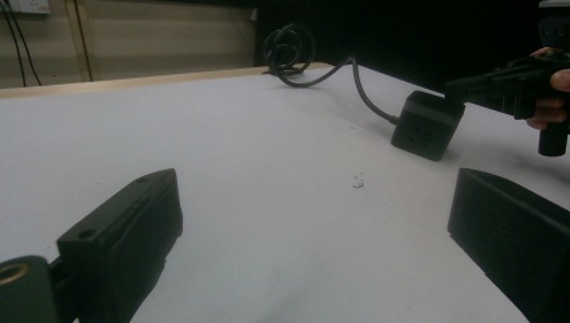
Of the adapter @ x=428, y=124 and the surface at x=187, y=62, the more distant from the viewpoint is the surface at x=187, y=62.
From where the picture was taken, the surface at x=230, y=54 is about 1621 millimetres away.
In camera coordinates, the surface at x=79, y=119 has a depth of 292 millimetres.
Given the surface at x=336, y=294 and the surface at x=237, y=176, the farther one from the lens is the surface at x=237, y=176.
